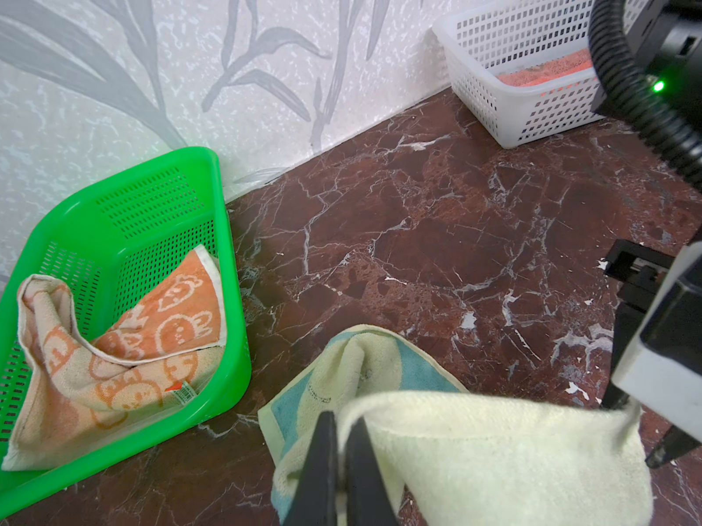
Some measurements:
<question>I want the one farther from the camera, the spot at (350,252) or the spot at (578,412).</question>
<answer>spot at (350,252)</answer>
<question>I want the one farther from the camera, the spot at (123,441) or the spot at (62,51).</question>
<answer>spot at (62,51)</answer>
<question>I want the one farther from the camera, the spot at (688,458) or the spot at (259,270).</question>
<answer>spot at (259,270)</answer>
